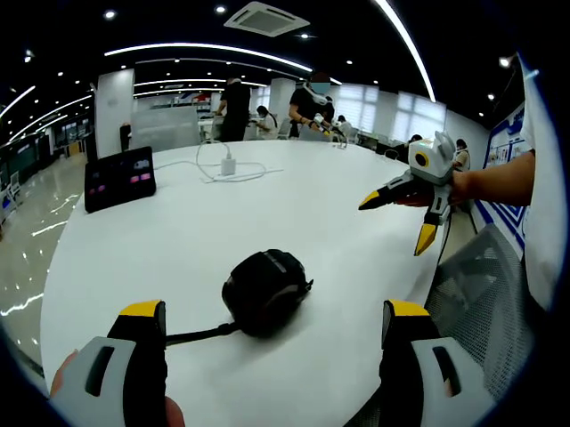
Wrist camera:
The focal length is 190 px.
Point (289, 84) has a depth from the camera of 17.4 feet.
The z-distance from the camera to point (403, 140) is 13.8 feet.
Measured from the camera, point (270, 256) is 0.6 feet away.
Going straight from point (198, 80) to point (431, 213) covers 22.8 feet.
The distance between the camera and point (198, 80) comes out to 15.1 feet.
Relative to the camera, point (431, 213) sits at a depth of 0.7 feet.
